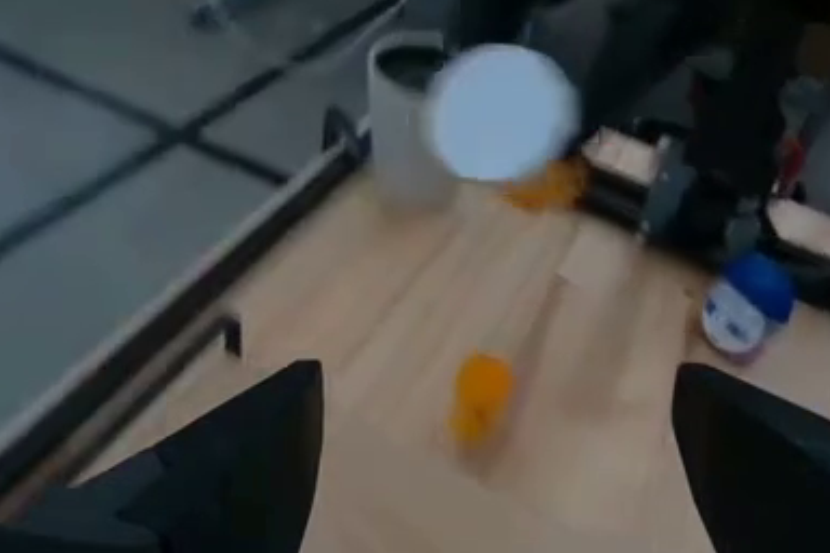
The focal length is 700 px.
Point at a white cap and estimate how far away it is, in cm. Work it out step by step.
Pixel: (502, 96)
Opposite edges: (426, 112), (578, 112)
Size in the image = 578 − 426 = 152 px
Physical size ≈ 5.0 cm
Distance = focal length × physical size / size in the image = 700 × 5.0 / 152 = 23.0 cm
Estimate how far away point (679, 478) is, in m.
0.555
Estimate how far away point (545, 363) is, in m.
0.620
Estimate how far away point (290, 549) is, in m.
0.091
